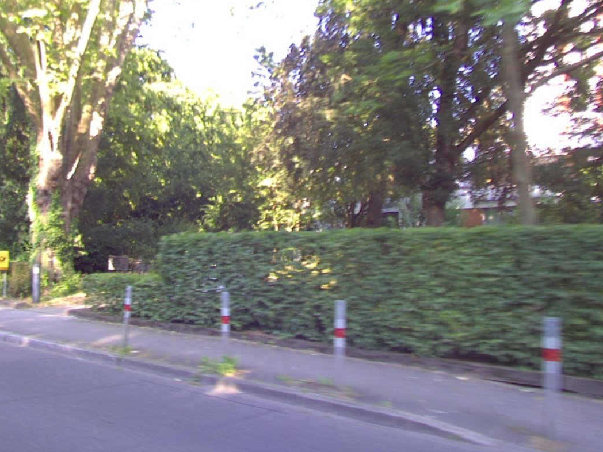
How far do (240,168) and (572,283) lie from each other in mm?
24655

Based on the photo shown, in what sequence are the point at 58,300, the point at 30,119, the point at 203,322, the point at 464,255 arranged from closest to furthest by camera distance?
the point at 464,255
the point at 203,322
the point at 58,300
the point at 30,119

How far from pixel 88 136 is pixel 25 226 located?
3.42m

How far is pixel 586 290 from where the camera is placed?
7120 millimetres

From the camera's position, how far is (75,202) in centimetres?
1660

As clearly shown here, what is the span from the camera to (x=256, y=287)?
9.14m

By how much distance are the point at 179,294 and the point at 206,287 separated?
0.69 metres

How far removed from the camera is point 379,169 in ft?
56.5

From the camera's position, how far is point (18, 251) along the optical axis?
17.1 m

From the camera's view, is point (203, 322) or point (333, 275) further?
point (203, 322)

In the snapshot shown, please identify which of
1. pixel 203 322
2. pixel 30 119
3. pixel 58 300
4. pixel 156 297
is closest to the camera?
pixel 203 322

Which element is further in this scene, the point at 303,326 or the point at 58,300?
the point at 58,300

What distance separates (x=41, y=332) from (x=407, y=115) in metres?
11.3

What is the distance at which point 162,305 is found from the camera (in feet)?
34.5

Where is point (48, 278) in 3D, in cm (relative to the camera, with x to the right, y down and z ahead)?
(-715, 144, 1562)

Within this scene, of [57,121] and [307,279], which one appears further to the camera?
[57,121]

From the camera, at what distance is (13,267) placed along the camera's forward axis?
1483 cm

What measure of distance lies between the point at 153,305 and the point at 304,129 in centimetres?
827

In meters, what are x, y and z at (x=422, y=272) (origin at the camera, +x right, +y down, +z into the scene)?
(1.52, 0.58, 7.48)

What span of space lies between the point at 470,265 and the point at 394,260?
99 centimetres

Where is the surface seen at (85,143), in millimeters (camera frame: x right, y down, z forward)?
(-6422, -2397, 16591)

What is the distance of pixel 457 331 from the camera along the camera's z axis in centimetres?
733

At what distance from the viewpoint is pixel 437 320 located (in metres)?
7.85
